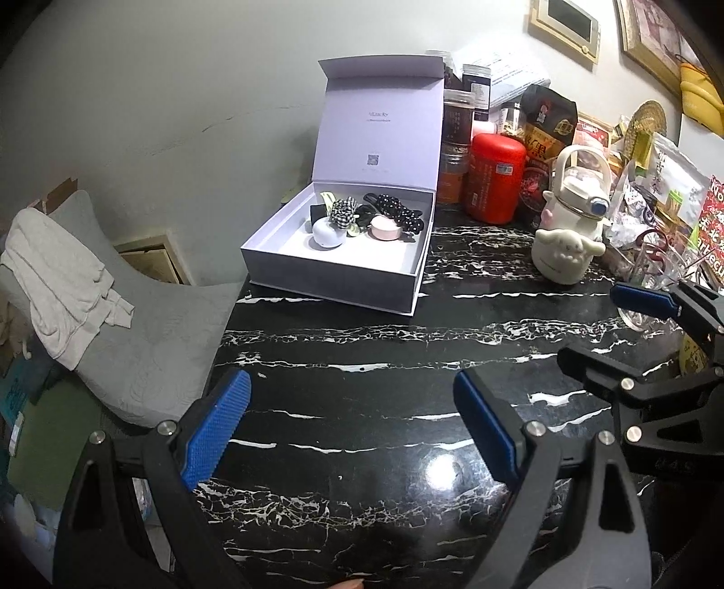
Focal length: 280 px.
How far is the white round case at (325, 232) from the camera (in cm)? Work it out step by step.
Physical span ≈ 5.2 cm
Edge pixels: (313, 224), (341, 244)
Span in pixels = √((341 − 313)² + (244 − 224)²) = 34 px
Distance from the camera = focal length × physical span ÷ span in pixels = 280 × 5.2 ÷ 34 = 42.8 cm
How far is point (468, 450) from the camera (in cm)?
19.7
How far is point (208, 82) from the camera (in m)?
0.462
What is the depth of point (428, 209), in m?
0.447
